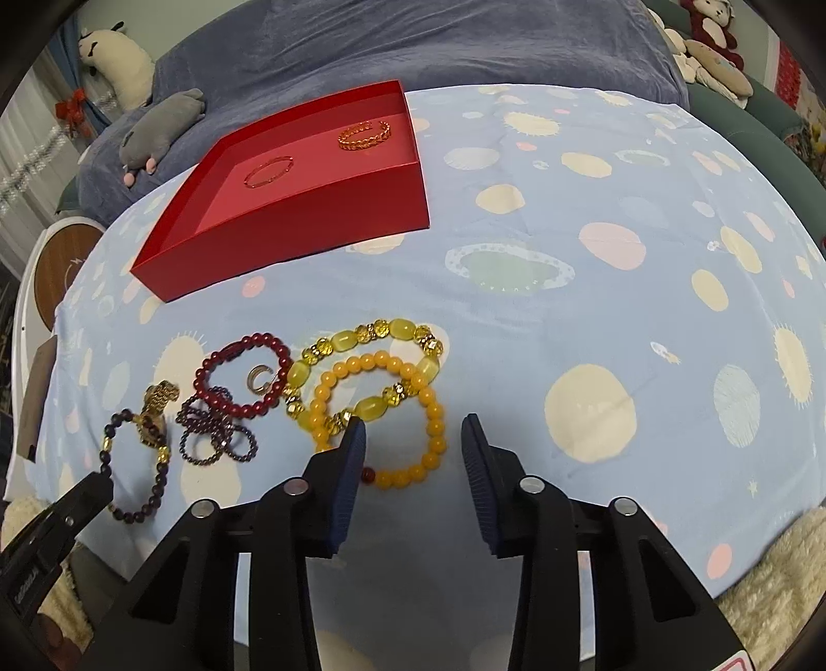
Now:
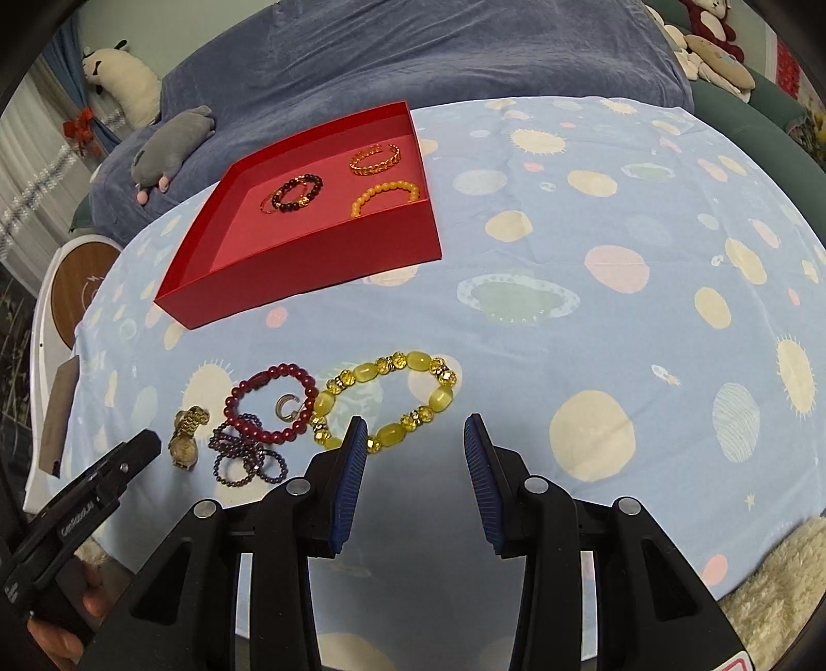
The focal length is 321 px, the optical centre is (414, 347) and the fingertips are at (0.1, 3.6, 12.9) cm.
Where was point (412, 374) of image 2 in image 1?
[394, 344]
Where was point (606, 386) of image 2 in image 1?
[604, 360]
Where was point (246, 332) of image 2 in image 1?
[222, 302]
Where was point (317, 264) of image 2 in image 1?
[299, 230]
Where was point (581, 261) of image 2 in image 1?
[576, 236]
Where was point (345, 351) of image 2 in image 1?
[323, 319]
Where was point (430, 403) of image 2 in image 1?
[415, 375]
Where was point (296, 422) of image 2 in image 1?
[268, 395]
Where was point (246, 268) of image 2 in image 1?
[226, 234]
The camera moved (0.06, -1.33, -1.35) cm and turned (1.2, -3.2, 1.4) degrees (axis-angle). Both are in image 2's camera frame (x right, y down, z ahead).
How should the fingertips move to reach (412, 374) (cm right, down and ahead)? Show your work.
Match in image 1: (394, 344)
Lens distortion: small
Without the rotation = (394, 344) rotated by (-1.2, 3.2, -1.4) degrees = (412, 351)
Shift in y = 351 - 374 = -23 px
Pixels from centre = 351 - 347 = 4 px
Depth = (focal length * move down - pixels from centre * move ahead) / shift = (321 * (-1.33) - 4 * (-1.35)) / (-23) = (-426.93 - (-5.4)) / (-23) = -421.53 / (-23) = 18.3 cm
Right of the camera = (x - centre x) * depth / focal length = (412 - 414) * 18.3 / 321 = -0.1 cm
Down from the camera = (y - centre y) * depth / focal length = (374 - 347) * 18.3 / 321 = 1.5 cm
Offset = (right, down, depth) - fingertips = (-0.1, 1.5, 18.3) - (0.1, 3.6, 12.9) = (-0.2, -2.1, 5.4) cm
Would closing now pinch that exact spot? no
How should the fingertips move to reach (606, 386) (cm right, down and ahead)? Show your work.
Match in image 1: (604, 360)
Lens distortion: too large to triangulate
Depth: about 14.7 cm
Right of the camera: about 10.2 cm
Down from the camera: about 2.0 cm
Offset = (right, down, depth) - fingertips = (10.2, 2.0, 14.7) - (0.1, 3.6, 12.9) = (10.1, -1.6, 1.8) cm
Would closing now pinch that exact spot? no
